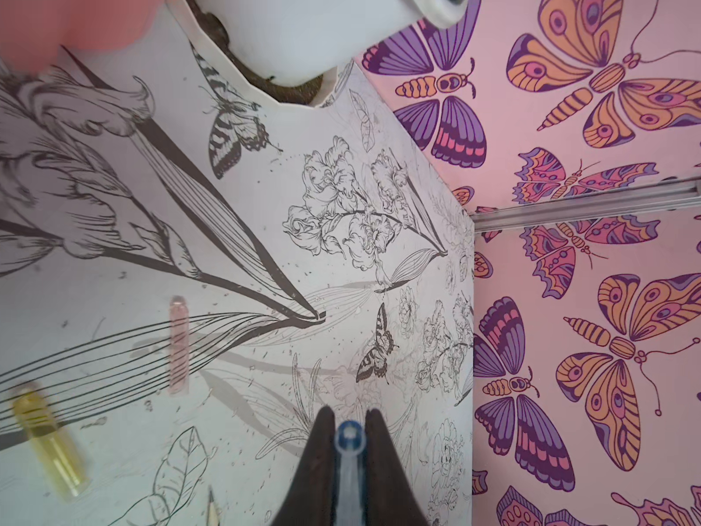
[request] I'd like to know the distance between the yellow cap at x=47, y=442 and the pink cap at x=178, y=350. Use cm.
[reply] Approximately 6.1cm.
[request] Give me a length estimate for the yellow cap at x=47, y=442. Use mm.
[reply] Approximately 55mm.
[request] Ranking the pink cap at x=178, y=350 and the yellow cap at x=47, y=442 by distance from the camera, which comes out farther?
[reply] The pink cap.
